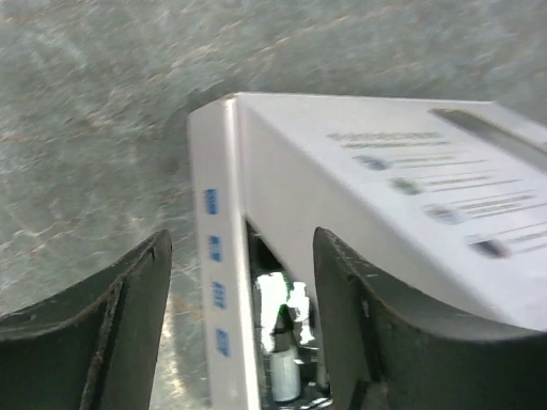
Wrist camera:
From fingertips to the white box located at column 455, row 194, what's the distance? No need to be exact.
Answer:
The distance separating the white box located at column 455, row 194 from the fingertips is 9cm.
